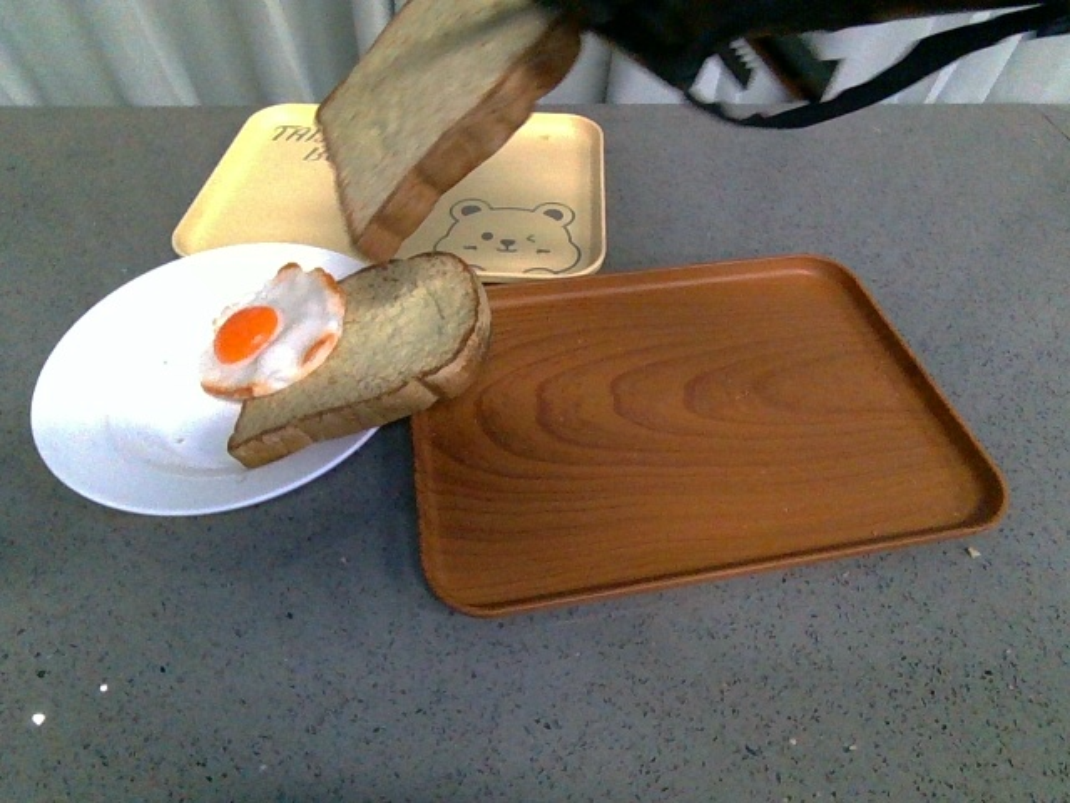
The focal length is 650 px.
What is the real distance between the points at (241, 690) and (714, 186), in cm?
48.7
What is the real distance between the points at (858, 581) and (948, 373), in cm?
17.4
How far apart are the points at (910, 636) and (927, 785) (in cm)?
6.5
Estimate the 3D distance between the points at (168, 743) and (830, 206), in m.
0.560
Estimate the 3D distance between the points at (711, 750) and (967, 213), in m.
0.480
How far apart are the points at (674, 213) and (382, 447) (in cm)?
30.6
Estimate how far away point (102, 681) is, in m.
0.289
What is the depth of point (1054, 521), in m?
0.351
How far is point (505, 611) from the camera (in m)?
0.304
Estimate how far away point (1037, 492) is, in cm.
36.4
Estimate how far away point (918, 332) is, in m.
0.438
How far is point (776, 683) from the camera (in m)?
0.294
